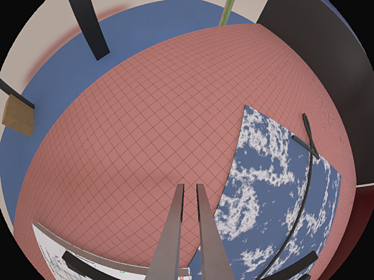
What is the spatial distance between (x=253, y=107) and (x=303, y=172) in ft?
0.40

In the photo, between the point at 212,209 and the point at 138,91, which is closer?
the point at 212,209

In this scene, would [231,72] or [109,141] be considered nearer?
[109,141]

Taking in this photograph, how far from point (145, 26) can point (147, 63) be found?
2.48m

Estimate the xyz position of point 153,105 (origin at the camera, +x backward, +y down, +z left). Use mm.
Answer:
(-119, -35, 34)

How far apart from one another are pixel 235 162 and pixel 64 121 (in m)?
0.21

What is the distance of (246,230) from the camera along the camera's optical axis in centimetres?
9.3

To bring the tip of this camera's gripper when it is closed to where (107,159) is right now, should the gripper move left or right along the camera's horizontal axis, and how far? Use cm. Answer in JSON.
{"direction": "left", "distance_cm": 7.9}

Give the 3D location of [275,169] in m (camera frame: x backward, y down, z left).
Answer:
(-0.113, 0.034, -0.101)

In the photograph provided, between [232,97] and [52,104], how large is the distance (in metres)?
2.18

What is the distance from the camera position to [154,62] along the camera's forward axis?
0.444 ft

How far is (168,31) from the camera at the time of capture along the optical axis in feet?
4.73

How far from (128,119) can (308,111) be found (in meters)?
0.29

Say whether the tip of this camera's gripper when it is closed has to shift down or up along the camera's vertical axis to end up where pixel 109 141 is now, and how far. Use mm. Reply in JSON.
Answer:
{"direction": "up", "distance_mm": 34}

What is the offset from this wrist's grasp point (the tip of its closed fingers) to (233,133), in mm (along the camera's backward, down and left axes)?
(-30, -42, -45)

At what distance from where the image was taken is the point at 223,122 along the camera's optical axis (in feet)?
0.40

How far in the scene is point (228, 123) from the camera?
12.2 cm

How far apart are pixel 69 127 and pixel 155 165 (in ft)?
0.40

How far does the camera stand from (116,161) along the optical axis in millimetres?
101

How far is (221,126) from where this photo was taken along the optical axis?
0.395 ft

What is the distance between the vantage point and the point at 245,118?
0.12 m

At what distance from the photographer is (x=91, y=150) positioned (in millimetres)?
100

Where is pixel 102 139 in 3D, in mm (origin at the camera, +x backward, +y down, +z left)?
(-105, 0, 86)

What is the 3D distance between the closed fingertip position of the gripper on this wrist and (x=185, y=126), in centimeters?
5.5
